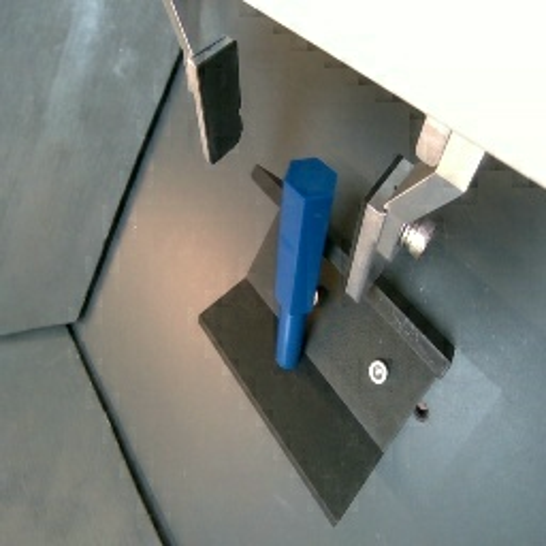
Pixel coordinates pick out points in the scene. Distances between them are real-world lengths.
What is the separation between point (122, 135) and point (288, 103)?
0.517ft

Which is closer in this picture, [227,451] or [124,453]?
[227,451]

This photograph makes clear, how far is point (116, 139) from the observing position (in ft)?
0.967

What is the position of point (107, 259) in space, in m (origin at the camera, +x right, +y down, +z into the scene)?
(-0.159, -0.010, 0.330)

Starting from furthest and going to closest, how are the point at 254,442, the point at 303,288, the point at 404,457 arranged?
the point at 254,442
the point at 404,457
the point at 303,288

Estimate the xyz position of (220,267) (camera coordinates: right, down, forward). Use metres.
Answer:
(-0.035, -0.003, 0.255)

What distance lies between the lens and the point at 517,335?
0.159 m

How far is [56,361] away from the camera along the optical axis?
0.335 m

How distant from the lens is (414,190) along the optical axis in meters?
0.088

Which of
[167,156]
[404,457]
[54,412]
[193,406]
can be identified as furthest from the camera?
[54,412]

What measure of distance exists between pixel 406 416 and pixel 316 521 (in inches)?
3.13

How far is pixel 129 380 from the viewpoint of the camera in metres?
0.306

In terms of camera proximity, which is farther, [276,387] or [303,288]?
[276,387]

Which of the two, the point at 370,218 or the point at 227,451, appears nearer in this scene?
the point at 370,218

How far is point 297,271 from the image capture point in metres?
0.149

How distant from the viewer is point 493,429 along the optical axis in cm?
16.2

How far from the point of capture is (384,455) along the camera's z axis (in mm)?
188

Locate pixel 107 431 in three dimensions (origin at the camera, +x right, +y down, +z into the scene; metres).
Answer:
(-0.147, 0.110, 0.305)

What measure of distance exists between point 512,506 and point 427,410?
0.046m

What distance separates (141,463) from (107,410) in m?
0.059

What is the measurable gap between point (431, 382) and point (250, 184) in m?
0.152

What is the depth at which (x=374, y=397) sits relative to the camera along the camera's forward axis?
0.186 m

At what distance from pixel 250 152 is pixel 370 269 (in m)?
0.156
